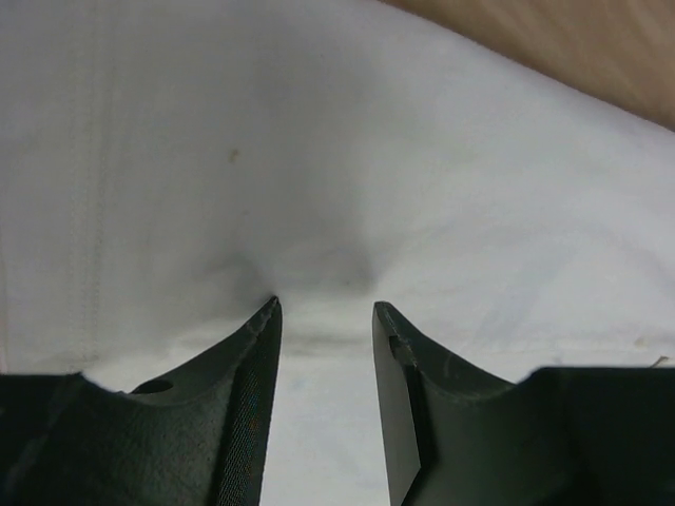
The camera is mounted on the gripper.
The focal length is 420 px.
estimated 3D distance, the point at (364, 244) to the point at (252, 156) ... 51 mm
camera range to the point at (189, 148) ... 109 mm
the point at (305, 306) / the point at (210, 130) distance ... 70 mm
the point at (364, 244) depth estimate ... 145 mm
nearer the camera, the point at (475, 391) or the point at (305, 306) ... the point at (475, 391)
